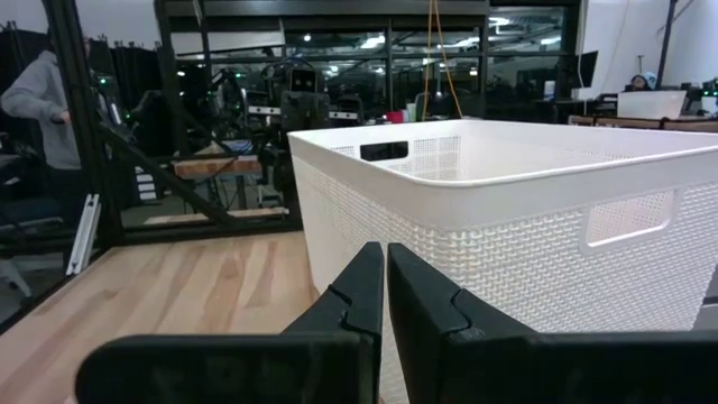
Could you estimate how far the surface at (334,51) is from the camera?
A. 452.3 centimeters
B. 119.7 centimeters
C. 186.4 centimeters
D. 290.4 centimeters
A.
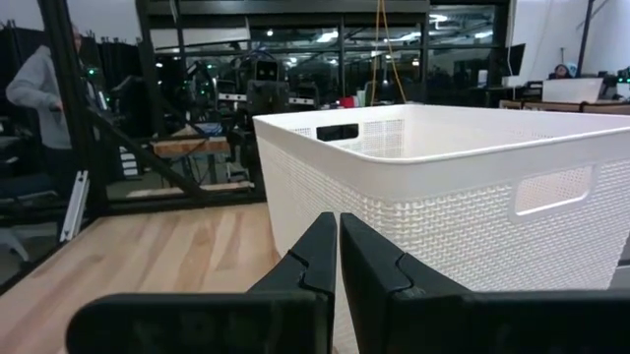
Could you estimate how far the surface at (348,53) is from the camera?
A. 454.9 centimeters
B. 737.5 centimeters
A.
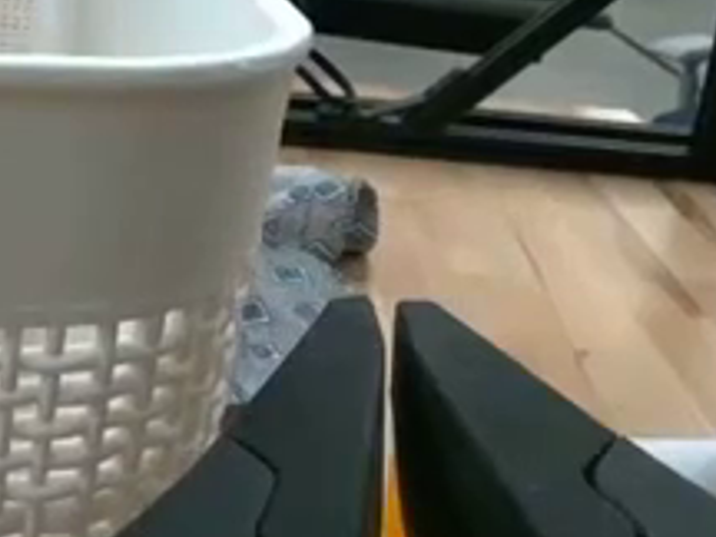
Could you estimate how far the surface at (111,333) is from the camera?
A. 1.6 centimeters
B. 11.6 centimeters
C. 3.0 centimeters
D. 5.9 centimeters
B.
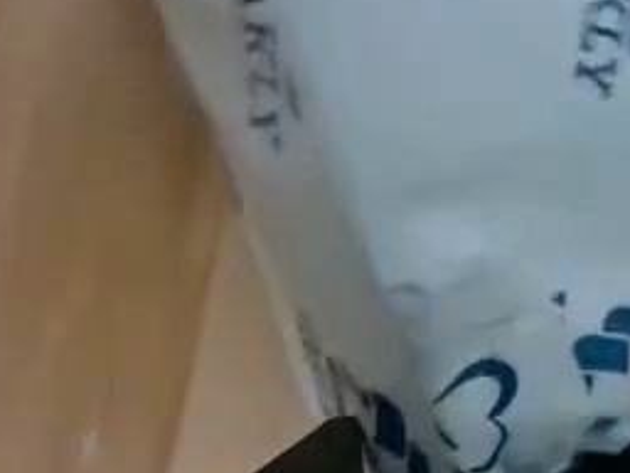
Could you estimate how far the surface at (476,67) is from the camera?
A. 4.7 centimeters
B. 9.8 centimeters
B.
